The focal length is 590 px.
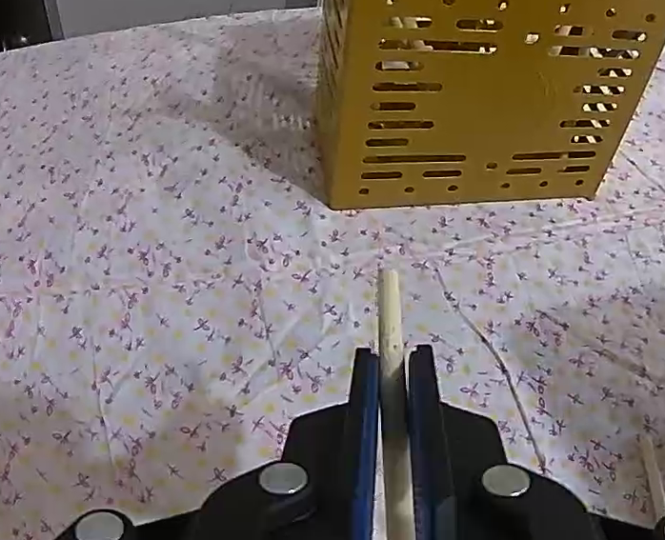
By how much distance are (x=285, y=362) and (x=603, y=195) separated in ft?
0.674

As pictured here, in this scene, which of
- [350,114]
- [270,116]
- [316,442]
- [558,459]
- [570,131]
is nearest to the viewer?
[316,442]

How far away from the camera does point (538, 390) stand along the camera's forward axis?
0.236m

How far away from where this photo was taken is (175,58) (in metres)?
0.354

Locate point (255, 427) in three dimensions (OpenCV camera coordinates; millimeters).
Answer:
(-30, 61, 222)

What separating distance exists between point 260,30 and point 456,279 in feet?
0.740

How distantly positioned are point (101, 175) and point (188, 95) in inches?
3.00

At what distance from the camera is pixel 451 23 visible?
0.696 ft

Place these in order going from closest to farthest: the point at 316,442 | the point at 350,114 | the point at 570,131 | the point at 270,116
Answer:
the point at 316,442
the point at 350,114
the point at 570,131
the point at 270,116

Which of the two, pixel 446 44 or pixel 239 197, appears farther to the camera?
pixel 239 197

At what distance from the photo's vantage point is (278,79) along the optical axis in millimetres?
343

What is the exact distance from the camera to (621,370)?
24.3cm

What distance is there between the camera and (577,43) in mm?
224

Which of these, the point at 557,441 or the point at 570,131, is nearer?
the point at 557,441

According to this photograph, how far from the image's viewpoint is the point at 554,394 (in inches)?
9.25

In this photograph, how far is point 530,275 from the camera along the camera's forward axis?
27.2 cm

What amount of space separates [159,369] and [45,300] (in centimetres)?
6.6

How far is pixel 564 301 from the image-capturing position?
26.4 centimetres

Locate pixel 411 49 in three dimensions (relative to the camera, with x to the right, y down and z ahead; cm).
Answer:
(3.0, -8.8, 22.1)

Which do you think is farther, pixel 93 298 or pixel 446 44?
pixel 93 298

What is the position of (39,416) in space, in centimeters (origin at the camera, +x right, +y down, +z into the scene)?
(-12.0, 6.1, 21.4)

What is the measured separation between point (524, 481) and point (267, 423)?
0.157m

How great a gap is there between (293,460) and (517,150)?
225 millimetres
